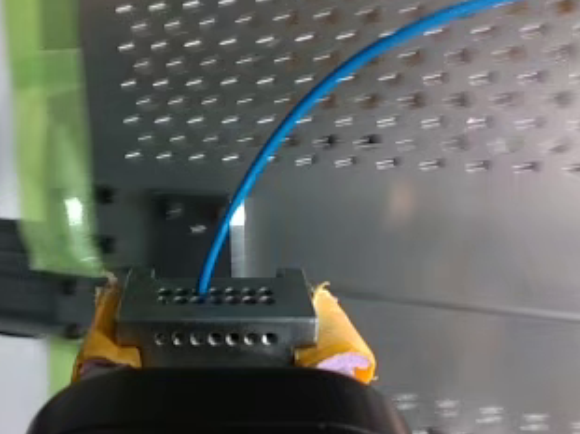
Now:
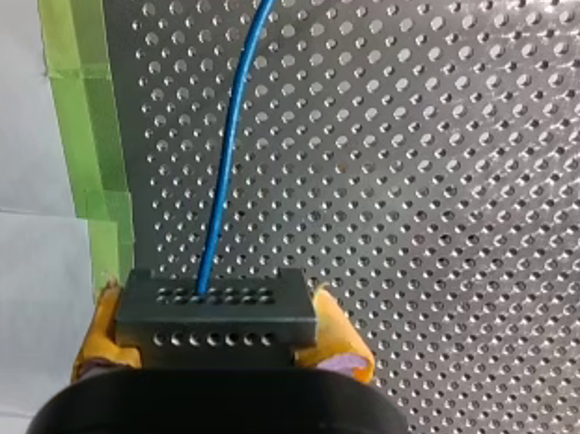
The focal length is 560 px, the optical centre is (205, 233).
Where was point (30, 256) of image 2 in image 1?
out of view
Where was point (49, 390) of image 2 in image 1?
out of view
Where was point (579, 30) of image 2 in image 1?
out of view
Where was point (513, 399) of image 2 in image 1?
out of view
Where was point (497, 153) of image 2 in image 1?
out of view
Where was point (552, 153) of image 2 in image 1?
out of view
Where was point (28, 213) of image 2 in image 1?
out of view
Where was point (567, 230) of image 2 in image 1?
out of view
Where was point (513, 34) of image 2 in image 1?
out of view
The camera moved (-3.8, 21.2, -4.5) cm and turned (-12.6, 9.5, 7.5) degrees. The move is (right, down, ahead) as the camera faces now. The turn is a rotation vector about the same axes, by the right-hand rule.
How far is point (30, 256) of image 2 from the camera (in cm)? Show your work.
In image 1: out of view, so can't triangulate
Estimated depth ≈ 51.6 cm
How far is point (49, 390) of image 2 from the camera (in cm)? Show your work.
In image 1: out of view, so can't triangulate
Estimated depth ≈ 58.6 cm
